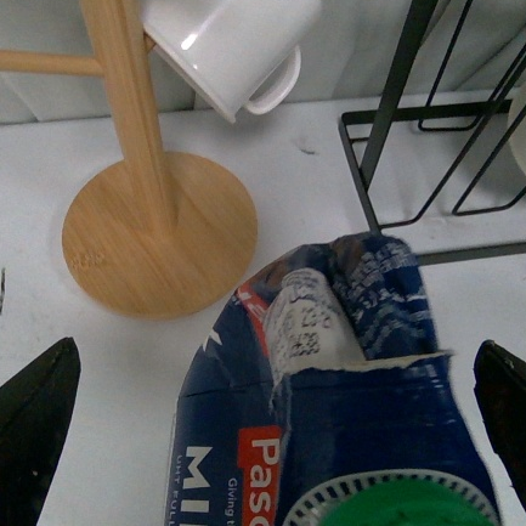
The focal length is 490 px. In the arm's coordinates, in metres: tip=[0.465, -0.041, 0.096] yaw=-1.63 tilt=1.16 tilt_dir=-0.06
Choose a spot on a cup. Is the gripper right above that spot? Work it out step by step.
Cup: at (230, 9)
Spot straight below the gripper: (266, 344)
Gap right in the picture ≈ -0.007 m
Gap up in the picture ≈ 0.151 m
Picture right, in the arm's axes = (cos(yaw), sin(yaw)) = (cos(-1.63), sin(-1.63)) = (-0.059, -0.998)
Picture up, in the arm's axes = (-sin(yaw), cos(yaw)) = (0.998, -0.059)
Move = gap right × picture right + gap up × picture up = -0.007 × (-0.059, -0.998) + 0.151 × (0.998, -0.059) = (0.151, -0.002) m
Goal = tip + move = (0.465, -0.041) + (0.151, -0.002) = (0.616, -0.043) m
Distance to move = √(0.151² + (-0.002)²) = 0.151 m
Lined up (within 0.02 m)? 0.151 ≥ 0.02, so no
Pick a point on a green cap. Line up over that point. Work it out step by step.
Green cap: at (406, 502)
Spot straight below the gripper: (266, 344)
Gap right in the picture ≈ 0.012 m
Gap up in the picture ≈ -0.034 m
Picture right, in the arm's axes = (cos(yaw), sin(yaw)) = (cos(-1.63), sin(-1.63)) = (-0.059, -0.998)
Picture up, in the arm's axes = (-sin(yaw), cos(yaw)) = (0.998, -0.059)
Move = gap right × picture right + gap up × picture up = 0.012 × (-0.059, -0.998) + (-0.034) × (0.998, -0.059) = (-0.035, -0.010) m
Goal = tip + move = (0.465, -0.041) + (-0.035, -0.010) = (0.430, -0.051) m
Distance to move = √((-0.035)² + (-0.010)²) = 0.036 m
Lined up to begin with (within 0.02 m)? 0.036 ≥ 0.02, so no
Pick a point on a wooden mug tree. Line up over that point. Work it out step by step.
Wooden mug tree: at (159, 228)
Spot straight below the gripper: (266, 344)
Gap right in the picture ≈ -0.047 m
Gap up in the picture ≈ 0.140 m
Picture right, in the arm's axes = (cos(yaw), sin(yaw)) = (cos(-1.63), sin(-1.63)) = (-0.059, -0.998)
Picture up, in the arm's axes = (-sin(yaw), cos(yaw)) = (0.998, -0.059)
Move = gap right × picture right + gap up × picture up = -0.047 × (-0.059, -0.998) + 0.140 × (0.998, -0.059) = (0.142, 0.039) m
Goal = tip + move = (0.465, -0.041) + (0.142, 0.039) = (0.607, -0.002) m
Distance to move = √(0.142² + 0.039²) = 0.147 m
Lined up to begin with (within 0.02 m)? 0.147 ≥ 0.02, so no
